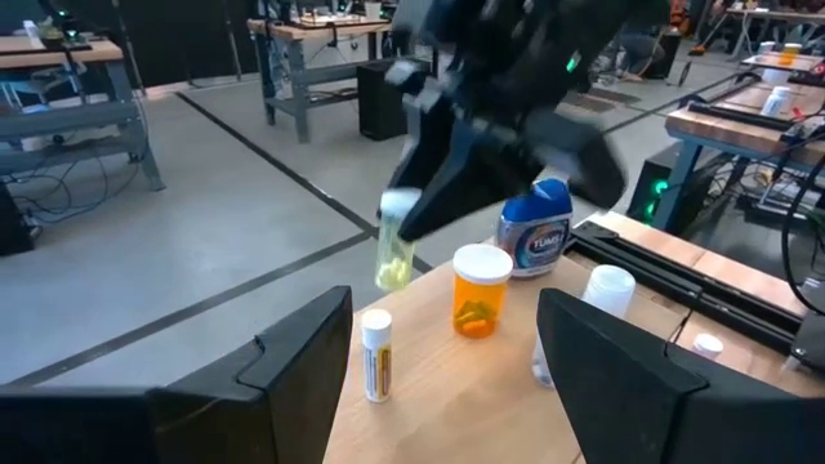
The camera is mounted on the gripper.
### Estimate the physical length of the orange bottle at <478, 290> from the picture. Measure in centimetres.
7.7

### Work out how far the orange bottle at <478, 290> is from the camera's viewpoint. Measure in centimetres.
31.9

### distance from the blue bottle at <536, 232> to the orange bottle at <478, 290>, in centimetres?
9.6

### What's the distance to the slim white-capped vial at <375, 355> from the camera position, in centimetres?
26.2

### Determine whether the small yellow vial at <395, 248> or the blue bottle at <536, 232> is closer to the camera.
small yellow vial

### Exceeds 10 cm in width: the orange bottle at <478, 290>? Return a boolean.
False

